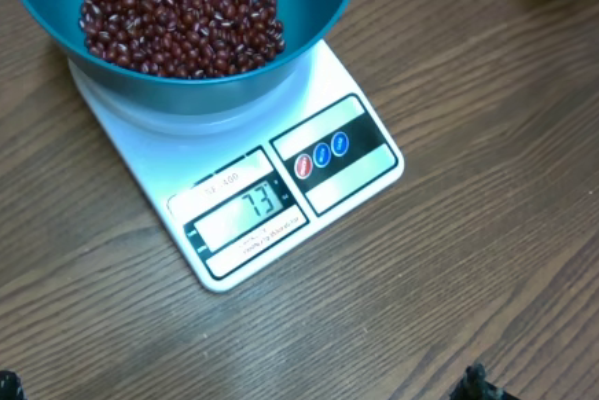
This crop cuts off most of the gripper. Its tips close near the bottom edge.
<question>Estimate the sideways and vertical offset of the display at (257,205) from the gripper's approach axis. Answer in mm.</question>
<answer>7 mm to the right, 26 mm down</answer>
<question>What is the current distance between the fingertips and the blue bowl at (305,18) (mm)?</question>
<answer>228 mm</answer>
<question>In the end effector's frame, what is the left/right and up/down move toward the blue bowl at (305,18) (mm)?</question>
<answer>34 mm to the right, 74 mm up</answer>
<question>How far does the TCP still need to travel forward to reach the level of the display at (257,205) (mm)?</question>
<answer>177 mm</answer>
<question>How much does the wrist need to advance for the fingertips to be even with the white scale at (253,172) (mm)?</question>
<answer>188 mm</answer>
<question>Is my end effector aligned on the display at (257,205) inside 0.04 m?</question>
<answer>yes</answer>
